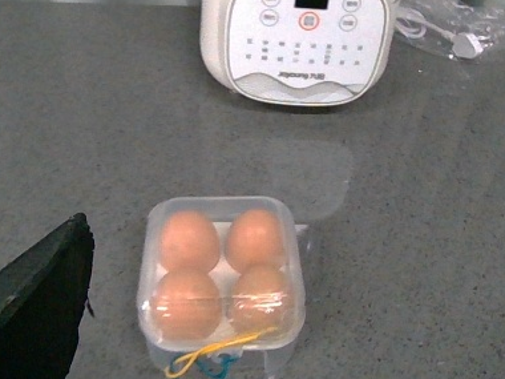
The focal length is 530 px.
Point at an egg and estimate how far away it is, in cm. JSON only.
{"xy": [189, 244], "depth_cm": 34.8}
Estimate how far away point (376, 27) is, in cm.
51.2
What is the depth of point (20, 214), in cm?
42.7
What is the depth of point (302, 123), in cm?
56.8
